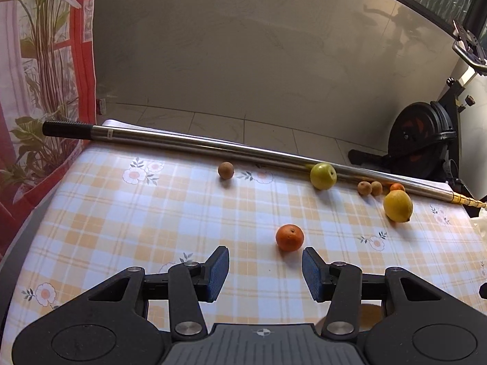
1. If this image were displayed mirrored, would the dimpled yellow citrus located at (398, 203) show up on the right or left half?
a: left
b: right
a: left
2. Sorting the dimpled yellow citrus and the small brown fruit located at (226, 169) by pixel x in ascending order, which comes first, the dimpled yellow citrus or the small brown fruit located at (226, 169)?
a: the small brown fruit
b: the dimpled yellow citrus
a: the small brown fruit
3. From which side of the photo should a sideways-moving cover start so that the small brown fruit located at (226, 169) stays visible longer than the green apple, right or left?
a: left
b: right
b: right
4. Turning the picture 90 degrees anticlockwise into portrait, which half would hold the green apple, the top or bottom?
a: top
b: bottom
a: top
